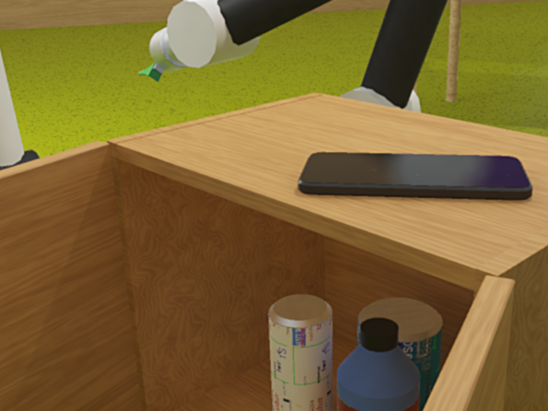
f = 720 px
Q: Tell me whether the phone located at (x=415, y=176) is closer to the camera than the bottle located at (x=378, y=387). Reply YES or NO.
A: YES
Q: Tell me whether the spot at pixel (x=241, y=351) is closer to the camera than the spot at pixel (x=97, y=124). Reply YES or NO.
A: YES
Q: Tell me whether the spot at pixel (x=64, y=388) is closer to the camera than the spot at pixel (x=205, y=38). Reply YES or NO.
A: YES
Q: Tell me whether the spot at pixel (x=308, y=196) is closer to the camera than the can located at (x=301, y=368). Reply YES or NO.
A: YES
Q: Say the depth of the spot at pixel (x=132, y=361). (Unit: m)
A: About 0.654 metres
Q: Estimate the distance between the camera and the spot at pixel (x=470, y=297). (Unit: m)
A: About 0.657 metres
